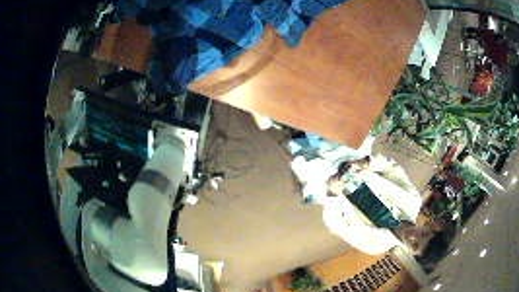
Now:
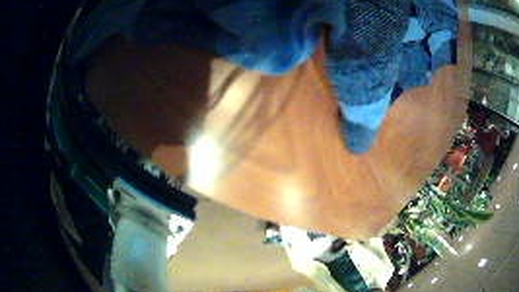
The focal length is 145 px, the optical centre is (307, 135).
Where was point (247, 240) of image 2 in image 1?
[287, 204]
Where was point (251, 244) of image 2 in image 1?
[292, 207]
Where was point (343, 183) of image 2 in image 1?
[251, 68]
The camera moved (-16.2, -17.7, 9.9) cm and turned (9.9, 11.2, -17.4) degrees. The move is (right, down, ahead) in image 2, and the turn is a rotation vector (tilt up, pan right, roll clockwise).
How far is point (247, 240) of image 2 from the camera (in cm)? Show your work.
Same point in image 1: (287, 204)
Lens distortion: too large to triangulate
Depth by eye ≈ 129.0 cm
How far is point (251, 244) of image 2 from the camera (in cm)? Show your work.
Same point in image 1: (292, 207)
Lens distortion: too large to triangulate
Depth by eye ≈ 134.8 cm
